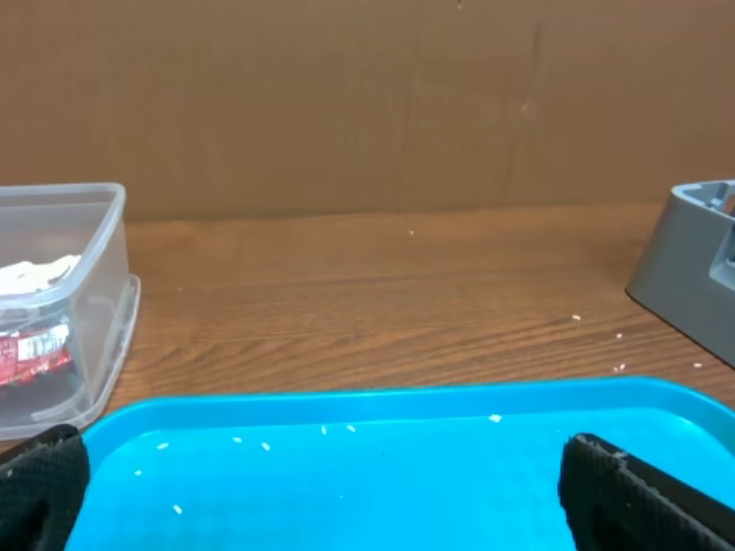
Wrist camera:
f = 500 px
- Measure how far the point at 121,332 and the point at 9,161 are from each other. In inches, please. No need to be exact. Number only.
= 12
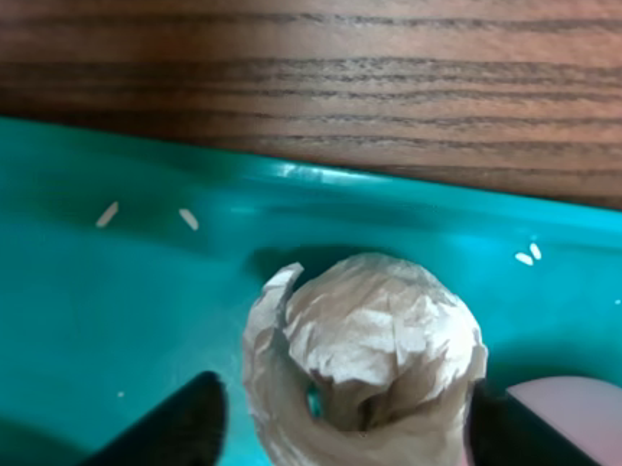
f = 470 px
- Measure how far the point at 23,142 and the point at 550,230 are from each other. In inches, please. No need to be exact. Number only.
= 5
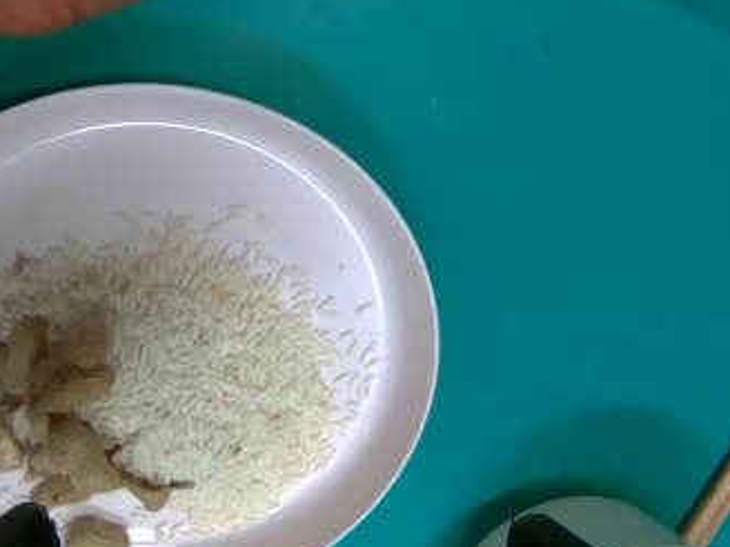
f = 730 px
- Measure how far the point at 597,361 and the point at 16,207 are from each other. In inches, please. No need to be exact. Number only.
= 9
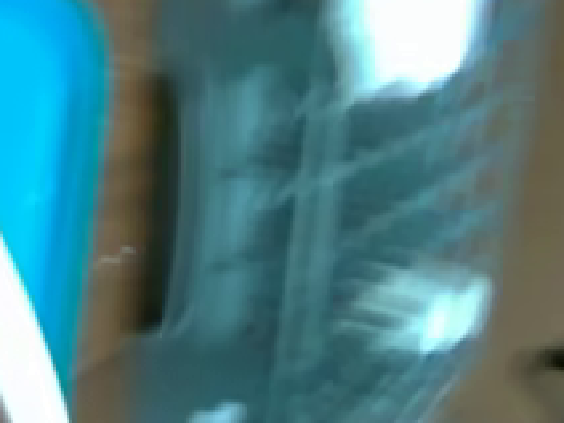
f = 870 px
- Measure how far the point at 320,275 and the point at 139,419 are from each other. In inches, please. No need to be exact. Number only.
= 6
